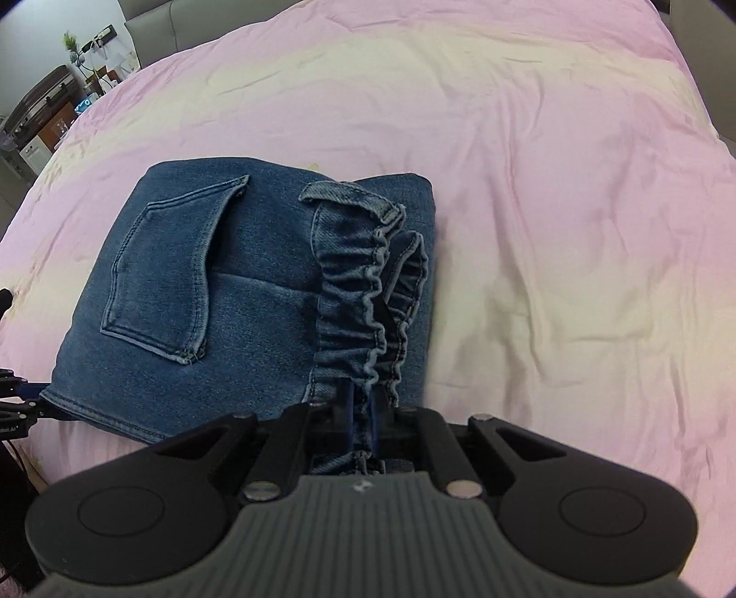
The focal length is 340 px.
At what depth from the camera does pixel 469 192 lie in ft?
0.84

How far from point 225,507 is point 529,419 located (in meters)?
0.17

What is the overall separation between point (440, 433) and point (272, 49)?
0.74m

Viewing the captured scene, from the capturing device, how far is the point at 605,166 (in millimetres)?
236

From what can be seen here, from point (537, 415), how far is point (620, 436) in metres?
0.06

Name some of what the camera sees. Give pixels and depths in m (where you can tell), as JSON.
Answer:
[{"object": "ruffled waistband", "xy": [368, 285], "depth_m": 0.141}, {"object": "plant", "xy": [71, 46]}, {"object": "sheet", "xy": [552, 207], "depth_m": 0.232}, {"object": "pocket", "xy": [161, 276]}]

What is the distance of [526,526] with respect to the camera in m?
0.04

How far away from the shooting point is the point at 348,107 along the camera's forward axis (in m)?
0.35

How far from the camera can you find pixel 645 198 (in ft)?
0.70

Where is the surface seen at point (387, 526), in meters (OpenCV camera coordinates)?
(0.003, 0.034, 0.046)

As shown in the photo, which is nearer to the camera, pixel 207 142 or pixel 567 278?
pixel 567 278

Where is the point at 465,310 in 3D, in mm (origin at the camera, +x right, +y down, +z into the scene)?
(61, 1, 207)

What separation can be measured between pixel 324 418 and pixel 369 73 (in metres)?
0.45

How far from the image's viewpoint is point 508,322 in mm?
196

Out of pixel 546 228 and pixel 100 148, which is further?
pixel 100 148

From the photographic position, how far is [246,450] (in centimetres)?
7.5

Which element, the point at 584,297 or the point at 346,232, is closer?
the point at 346,232

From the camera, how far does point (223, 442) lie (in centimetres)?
7.0
